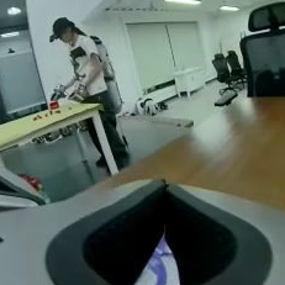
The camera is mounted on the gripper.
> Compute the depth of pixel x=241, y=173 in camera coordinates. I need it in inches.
Pixel x=241, y=173 appears at a camera distance of 12.4 inches.
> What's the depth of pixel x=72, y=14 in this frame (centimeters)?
The distance between the lens and pixel x=72, y=14 is 355.0 centimeters.
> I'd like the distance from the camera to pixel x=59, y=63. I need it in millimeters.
Along the camera's viewing axis, pixel x=59, y=63 is 3831 millimeters out.
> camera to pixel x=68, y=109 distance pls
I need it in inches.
In camera coordinates, pixel x=68, y=109 has a depth of 62.6 inches.
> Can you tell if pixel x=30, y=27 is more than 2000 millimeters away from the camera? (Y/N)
Y
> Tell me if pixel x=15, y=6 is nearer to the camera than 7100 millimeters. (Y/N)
Y
